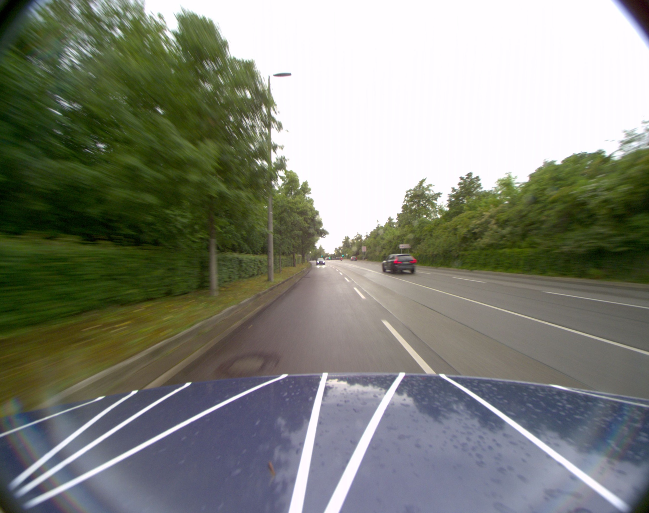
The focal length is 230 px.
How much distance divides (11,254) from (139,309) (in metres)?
2.37

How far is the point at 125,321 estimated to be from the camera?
4393 mm

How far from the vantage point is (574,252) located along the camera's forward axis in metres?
10.5

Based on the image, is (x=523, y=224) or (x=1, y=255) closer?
(x=1, y=255)

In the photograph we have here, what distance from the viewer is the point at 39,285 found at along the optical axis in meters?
3.22

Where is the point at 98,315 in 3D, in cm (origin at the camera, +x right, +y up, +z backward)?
(-425, -106, -427)

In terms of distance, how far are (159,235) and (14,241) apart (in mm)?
3508

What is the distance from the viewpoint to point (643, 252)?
8524 millimetres

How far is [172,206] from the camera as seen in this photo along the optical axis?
6.28 m

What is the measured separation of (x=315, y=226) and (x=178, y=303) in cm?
2157

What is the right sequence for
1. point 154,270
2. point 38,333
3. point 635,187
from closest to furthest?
point 38,333 < point 154,270 < point 635,187

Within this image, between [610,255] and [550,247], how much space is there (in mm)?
2701

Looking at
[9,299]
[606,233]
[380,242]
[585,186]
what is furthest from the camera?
[380,242]

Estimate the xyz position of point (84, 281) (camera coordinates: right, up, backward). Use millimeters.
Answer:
(-4120, -382, -3886)

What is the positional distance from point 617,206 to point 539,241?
3.89 metres

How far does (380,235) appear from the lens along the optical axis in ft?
184

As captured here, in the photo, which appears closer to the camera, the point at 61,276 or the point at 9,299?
the point at 9,299

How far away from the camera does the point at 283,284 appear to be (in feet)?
40.2

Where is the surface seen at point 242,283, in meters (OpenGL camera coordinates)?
(-3.93, -1.13, -10.73)

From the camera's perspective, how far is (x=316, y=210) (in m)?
26.7

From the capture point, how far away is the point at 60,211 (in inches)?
241

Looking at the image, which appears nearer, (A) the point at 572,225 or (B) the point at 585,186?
(B) the point at 585,186

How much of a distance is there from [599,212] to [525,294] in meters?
5.48
